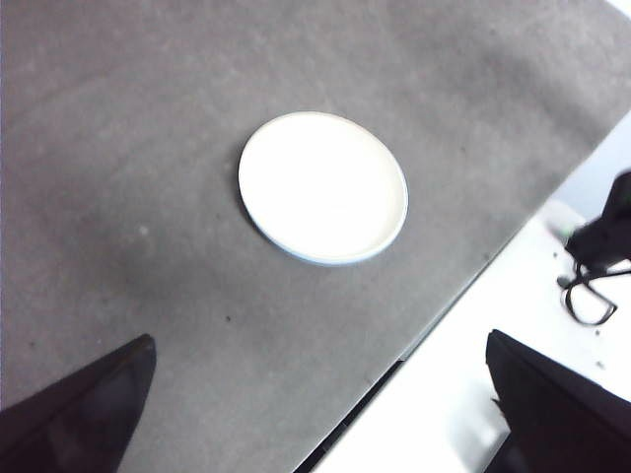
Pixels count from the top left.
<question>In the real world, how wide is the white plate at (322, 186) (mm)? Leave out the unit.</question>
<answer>207</answer>
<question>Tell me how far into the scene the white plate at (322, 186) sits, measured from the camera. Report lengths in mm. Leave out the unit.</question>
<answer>553</answer>
